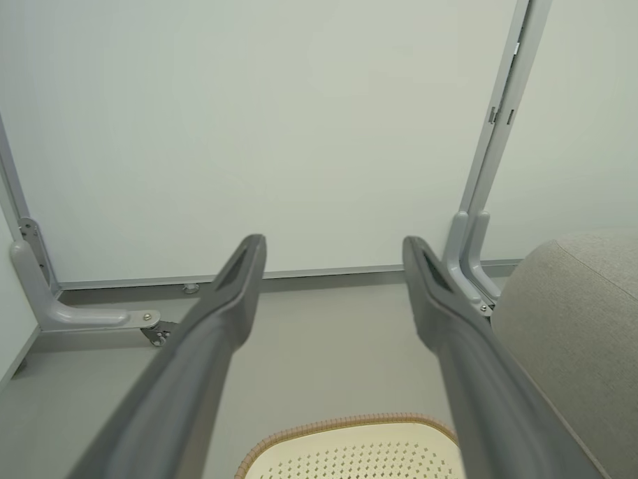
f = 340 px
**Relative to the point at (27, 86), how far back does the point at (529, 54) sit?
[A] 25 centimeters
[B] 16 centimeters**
B

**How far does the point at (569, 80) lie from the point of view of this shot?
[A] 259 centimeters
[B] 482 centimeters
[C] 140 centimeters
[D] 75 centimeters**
D

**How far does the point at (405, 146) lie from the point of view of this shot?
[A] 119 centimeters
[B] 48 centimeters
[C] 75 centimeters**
C

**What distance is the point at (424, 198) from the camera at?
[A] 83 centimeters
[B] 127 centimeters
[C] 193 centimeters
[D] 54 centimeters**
A

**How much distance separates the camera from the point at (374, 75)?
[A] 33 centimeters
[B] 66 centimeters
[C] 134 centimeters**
B

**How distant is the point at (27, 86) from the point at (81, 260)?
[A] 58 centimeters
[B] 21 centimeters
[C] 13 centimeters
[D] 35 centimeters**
D

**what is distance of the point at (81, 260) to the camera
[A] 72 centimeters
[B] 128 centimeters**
A

